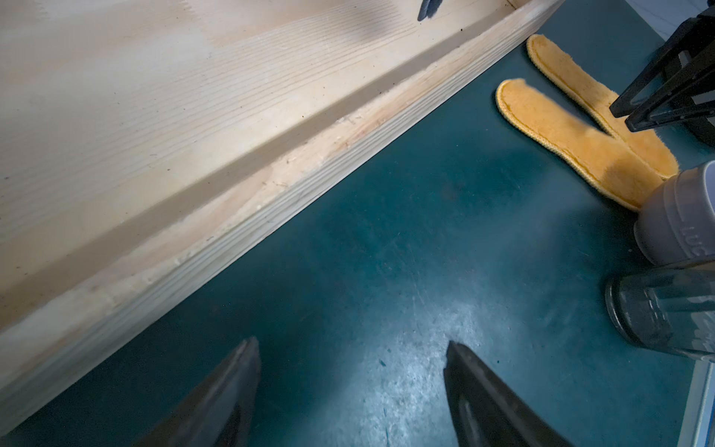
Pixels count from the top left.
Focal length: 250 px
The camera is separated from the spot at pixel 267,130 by 17.8cm.
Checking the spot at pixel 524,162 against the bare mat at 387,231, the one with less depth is the bare mat at 387,231.
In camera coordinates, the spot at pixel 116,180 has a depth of 14.2cm.
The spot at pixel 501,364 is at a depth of 17.7cm.
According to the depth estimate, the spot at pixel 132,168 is 14.6cm from the camera.
